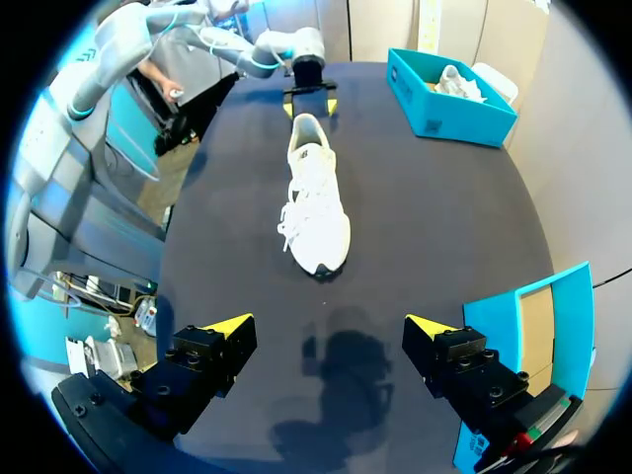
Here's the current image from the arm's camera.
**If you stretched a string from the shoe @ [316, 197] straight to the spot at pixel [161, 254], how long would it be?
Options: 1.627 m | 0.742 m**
0.742 m

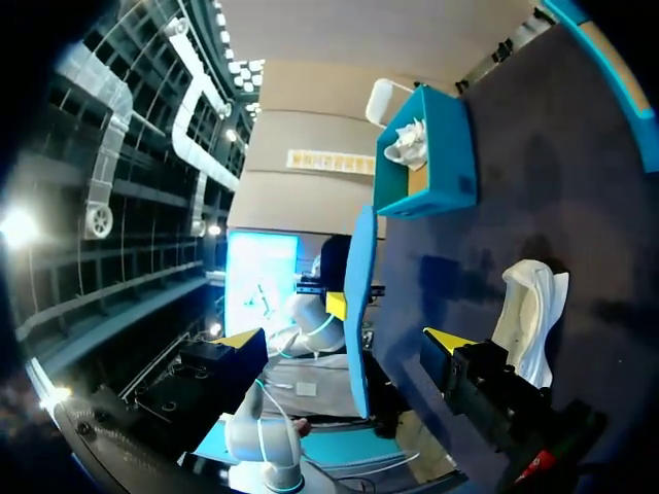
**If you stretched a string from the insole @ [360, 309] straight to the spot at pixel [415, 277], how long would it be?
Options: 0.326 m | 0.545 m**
0.545 m

